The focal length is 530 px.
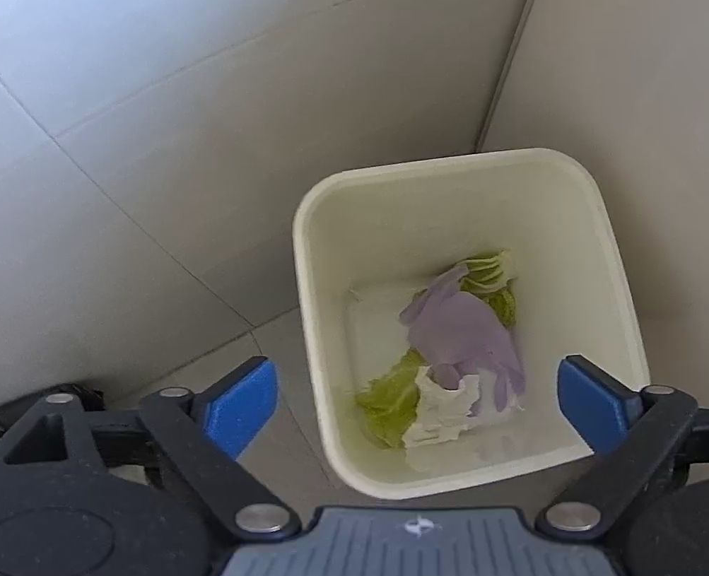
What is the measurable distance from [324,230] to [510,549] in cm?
34.3

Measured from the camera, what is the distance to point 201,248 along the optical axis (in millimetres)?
457

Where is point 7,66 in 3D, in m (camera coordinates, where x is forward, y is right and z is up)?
(0.197, -0.174, 0.100)

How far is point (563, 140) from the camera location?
423 millimetres

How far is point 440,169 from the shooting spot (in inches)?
14.26

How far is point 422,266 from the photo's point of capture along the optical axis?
19.30 inches

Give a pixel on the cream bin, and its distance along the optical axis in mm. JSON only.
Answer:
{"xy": [622, 326], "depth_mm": 347}

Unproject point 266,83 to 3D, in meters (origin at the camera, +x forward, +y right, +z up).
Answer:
(0.311, -0.058, 0.127)

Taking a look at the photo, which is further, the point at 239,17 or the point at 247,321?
the point at 247,321

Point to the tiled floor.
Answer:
(285, 403)

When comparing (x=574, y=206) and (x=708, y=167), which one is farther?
(x=574, y=206)

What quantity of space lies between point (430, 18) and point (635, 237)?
0.818 feet

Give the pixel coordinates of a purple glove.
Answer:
[466, 326]

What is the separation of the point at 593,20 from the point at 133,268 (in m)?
0.42

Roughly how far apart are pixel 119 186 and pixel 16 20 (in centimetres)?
15.4

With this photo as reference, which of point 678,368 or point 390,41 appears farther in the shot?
point 678,368

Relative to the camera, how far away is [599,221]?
0.36 m

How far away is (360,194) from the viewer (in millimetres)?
362

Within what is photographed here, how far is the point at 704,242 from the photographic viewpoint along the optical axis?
0.33m

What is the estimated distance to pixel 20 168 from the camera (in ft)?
0.85
